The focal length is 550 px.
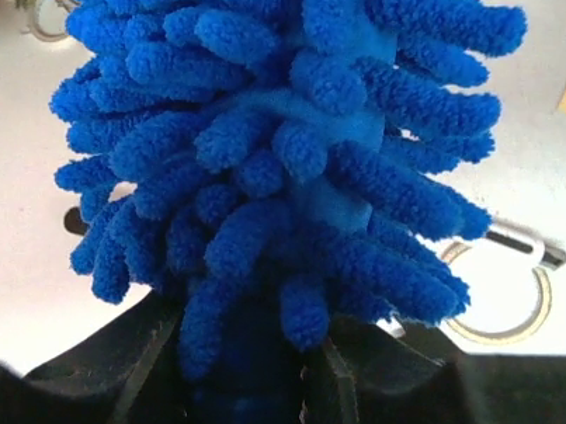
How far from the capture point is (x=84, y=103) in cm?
10.9

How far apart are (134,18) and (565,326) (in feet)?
1.525

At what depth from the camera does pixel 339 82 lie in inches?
3.66

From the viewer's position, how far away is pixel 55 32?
654mm

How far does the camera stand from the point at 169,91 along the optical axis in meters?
0.100

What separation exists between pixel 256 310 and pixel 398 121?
0.143ft

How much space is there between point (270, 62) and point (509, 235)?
0.423m

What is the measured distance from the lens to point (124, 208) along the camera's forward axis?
0.355 ft

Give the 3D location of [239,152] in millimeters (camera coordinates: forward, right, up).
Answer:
(95, -8, 10)

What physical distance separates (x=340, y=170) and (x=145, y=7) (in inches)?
1.91

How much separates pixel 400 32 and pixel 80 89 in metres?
0.063

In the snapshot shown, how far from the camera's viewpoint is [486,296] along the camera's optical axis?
18.92 inches

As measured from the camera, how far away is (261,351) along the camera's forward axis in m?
0.104

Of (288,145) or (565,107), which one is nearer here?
(288,145)

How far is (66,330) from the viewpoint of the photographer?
56.2cm

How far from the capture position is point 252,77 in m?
0.100

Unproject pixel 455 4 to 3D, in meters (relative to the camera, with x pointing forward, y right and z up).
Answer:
(0.094, 0.029, 0.035)

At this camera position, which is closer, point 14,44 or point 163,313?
point 163,313

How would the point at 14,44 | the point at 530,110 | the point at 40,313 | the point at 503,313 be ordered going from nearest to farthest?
the point at 503,313 < the point at 530,110 < the point at 40,313 < the point at 14,44

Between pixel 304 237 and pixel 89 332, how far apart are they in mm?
511

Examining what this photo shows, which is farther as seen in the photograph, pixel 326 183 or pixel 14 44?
pixel 14 44

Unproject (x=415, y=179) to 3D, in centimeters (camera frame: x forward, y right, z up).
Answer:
(9.8, 2.3, 0.6)

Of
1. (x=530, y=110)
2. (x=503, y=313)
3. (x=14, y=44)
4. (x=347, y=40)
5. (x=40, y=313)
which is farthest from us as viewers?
(x=14, y=44)
